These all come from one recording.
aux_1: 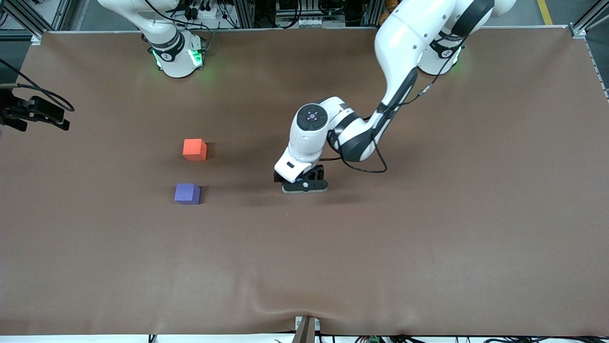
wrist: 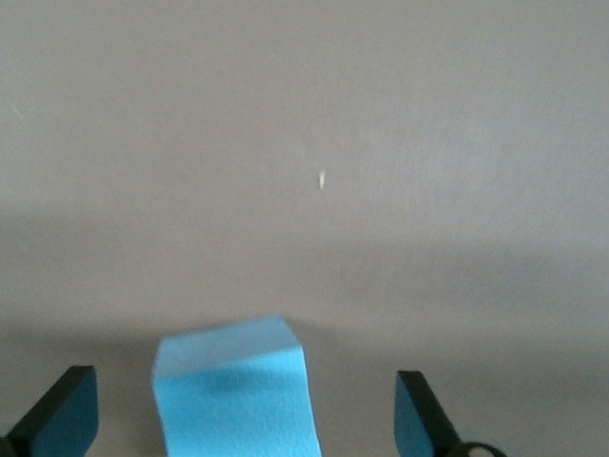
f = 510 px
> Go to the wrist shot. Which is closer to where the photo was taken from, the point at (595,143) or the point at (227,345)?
The point at (227,345)
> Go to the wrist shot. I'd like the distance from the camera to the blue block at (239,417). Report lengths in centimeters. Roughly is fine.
19 cm
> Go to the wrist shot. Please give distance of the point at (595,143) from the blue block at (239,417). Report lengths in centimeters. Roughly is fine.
22 cm
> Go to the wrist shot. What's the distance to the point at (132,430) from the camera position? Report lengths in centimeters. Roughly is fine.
23 cm
